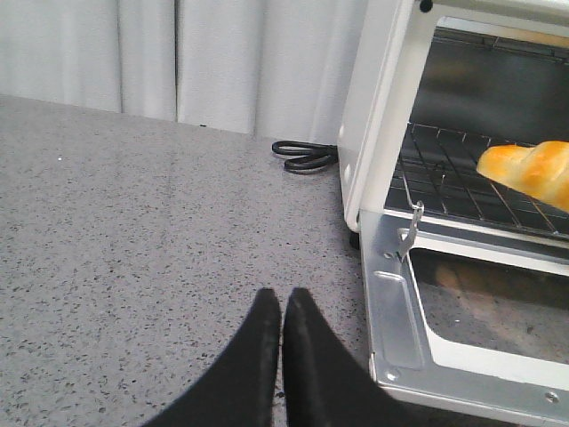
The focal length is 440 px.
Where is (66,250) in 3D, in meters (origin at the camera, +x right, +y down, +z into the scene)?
(-0.154, 0.038, 0.311)

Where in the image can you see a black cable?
(306, 158)

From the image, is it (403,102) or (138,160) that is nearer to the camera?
(403,102)

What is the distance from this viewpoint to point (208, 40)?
54.5 centimetres

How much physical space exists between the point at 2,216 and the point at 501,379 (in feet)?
1.146

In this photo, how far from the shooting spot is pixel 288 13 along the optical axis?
535 mm

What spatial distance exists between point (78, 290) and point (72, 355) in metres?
0.053

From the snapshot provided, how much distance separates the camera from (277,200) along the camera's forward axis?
42.8cm

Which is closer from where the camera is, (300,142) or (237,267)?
(237,267)

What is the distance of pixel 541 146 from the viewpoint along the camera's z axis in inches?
12.23

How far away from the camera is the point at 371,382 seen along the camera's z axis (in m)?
0.073

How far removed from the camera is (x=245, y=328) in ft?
0.292

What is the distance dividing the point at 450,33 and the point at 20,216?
1.133ft

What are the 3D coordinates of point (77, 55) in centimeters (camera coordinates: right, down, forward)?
(-26.3, -17.8, 56.3)

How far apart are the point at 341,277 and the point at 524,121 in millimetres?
338

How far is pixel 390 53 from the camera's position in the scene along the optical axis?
27.6 cm

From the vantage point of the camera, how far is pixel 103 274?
293 millimetres

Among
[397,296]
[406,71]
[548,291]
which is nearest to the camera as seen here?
[397,296]
